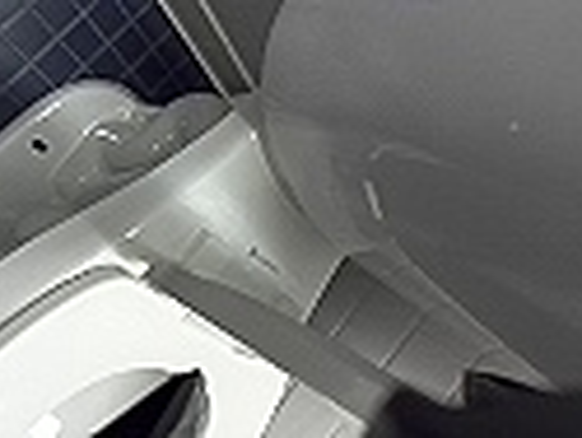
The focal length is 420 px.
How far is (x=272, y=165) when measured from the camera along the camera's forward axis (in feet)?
1.191

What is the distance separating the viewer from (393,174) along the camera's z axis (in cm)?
29.6

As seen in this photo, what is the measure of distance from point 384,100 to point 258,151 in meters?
0.120

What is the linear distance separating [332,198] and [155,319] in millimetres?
172

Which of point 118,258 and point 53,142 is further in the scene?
point 53,142

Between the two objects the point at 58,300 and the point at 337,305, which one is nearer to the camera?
the point at 58,300

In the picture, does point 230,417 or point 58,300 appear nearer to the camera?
point 58,300

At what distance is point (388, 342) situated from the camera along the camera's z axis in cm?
58.2

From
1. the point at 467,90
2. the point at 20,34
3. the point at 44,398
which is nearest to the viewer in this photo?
the point at 467,90

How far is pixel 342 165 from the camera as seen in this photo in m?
0.321

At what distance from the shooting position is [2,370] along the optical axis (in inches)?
9.65

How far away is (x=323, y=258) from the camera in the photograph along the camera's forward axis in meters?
0.476

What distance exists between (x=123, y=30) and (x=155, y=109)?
12.8 cm

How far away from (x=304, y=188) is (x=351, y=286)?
322 millimetres

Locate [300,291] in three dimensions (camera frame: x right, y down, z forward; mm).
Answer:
(10, 81, 466)

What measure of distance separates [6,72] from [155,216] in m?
0.424

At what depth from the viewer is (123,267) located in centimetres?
29.1

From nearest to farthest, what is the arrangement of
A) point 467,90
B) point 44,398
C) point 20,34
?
point 467,90 < point 44,398 < point 20,34

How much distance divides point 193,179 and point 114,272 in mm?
93

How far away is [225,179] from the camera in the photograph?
338 mm

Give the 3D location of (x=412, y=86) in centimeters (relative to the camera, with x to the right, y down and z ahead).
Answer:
(7.0, -7.7, 25.2)

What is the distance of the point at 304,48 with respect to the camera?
30.5 cm

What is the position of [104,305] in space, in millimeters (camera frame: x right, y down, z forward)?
(-130, 60, 280)
